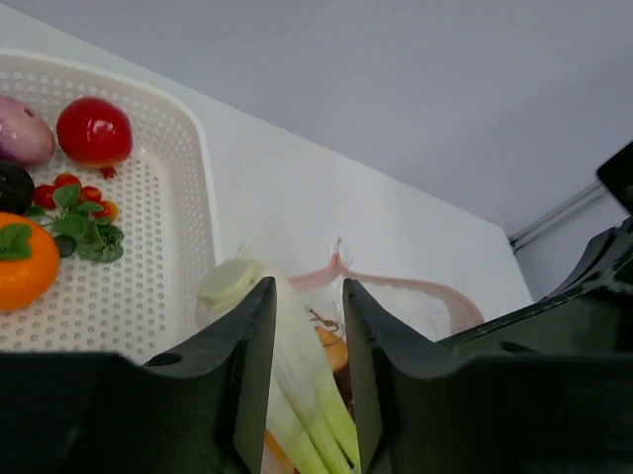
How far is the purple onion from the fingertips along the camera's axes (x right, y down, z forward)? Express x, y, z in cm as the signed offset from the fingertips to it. (-28.7, -12.3, 22.0)
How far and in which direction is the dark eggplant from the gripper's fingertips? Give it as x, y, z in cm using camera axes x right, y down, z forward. (-27.5, -6.7, 19.4)
